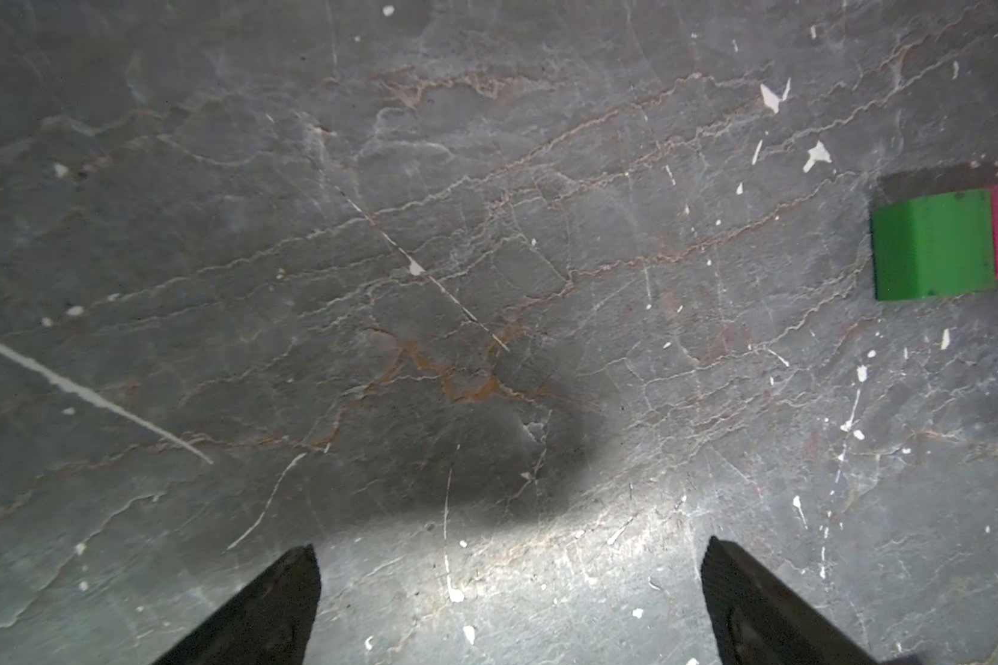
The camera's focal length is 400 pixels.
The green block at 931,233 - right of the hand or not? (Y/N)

Y

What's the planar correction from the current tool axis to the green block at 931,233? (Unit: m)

right 0.133, then up 0.060

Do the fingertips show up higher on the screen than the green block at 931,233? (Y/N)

N

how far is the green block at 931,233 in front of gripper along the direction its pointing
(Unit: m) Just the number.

0.066

